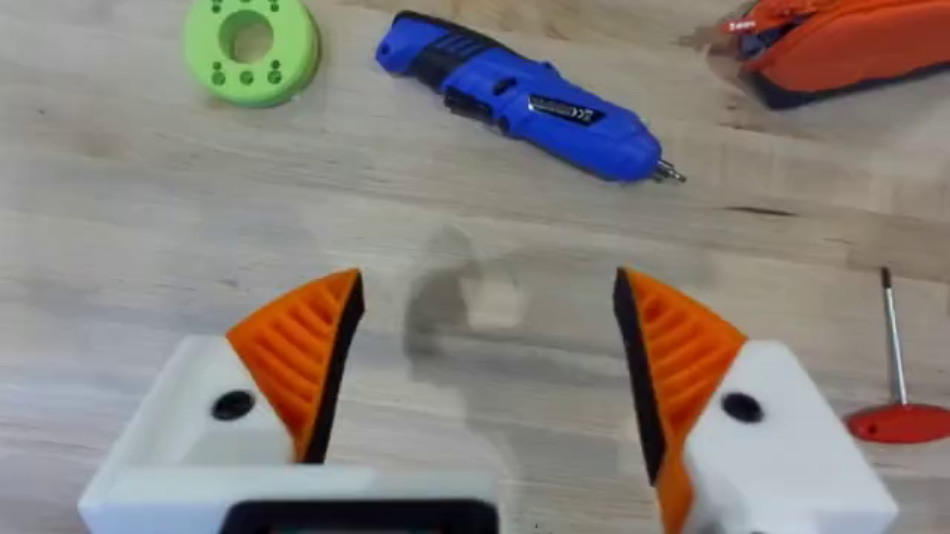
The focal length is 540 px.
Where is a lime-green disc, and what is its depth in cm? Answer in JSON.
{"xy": [259, 83], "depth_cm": 37.2}
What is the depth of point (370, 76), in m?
0.396
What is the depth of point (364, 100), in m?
0.395
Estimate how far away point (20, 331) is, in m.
0.383
